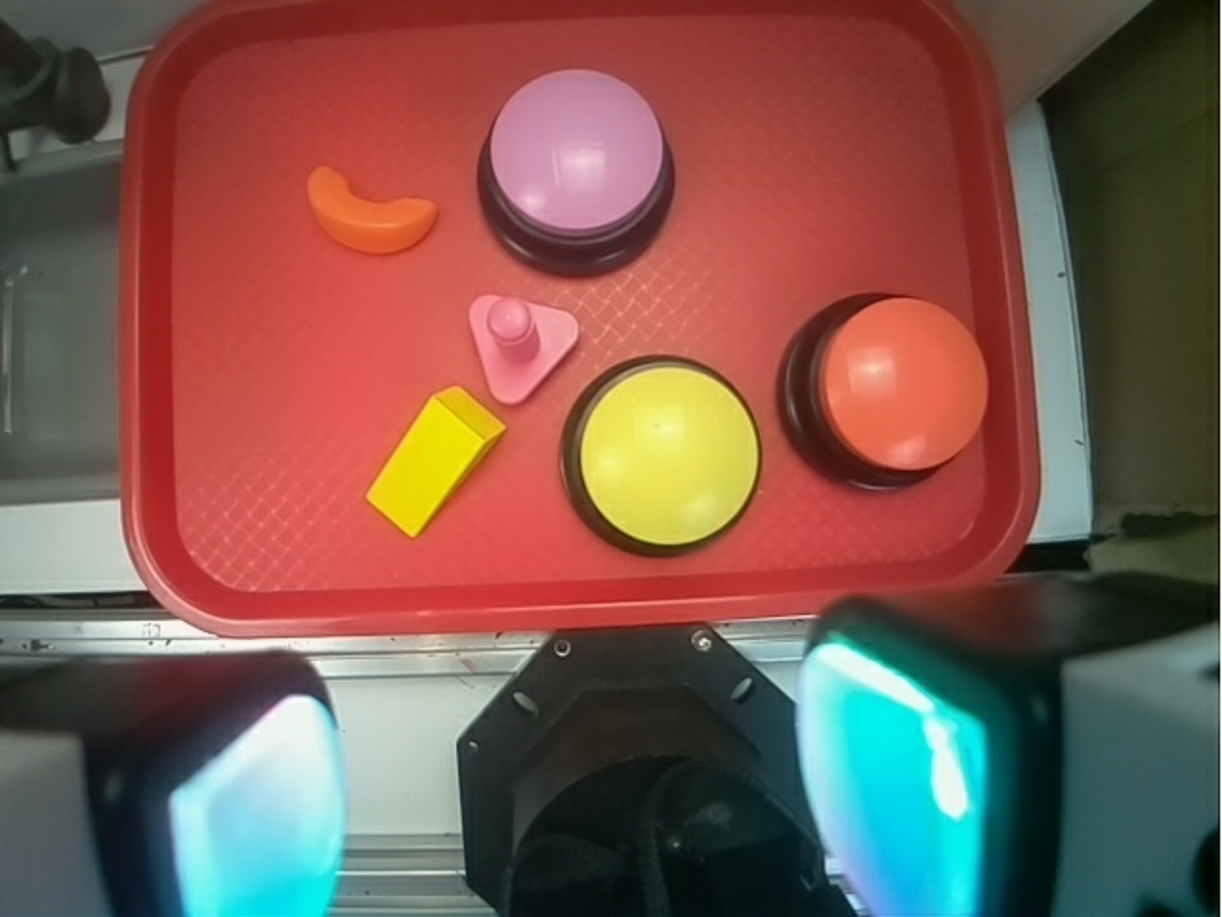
**Suppose the picture is mirrored left-to-right. Is the small yellow plastic wedge block near (436, 461) then to the left or right of the pale-yellow domed button near (659, 455)?**
right

**Suppose an object were set at the exact midpoint of the small yellow plastic wedge block near (436, 461) and the pale-yellow domed button near (659, 455). Would it show up right of the small yellow plastic wedge block near (436, 461) in the image?**
yes

